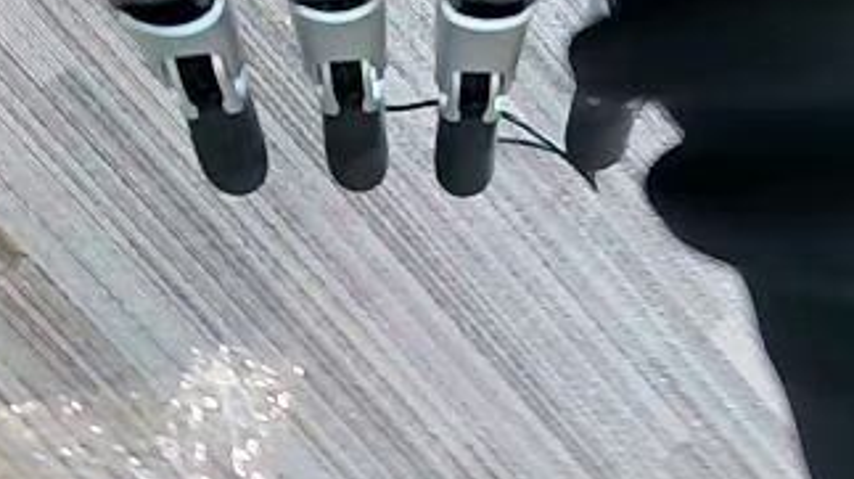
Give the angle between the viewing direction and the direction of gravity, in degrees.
15°.
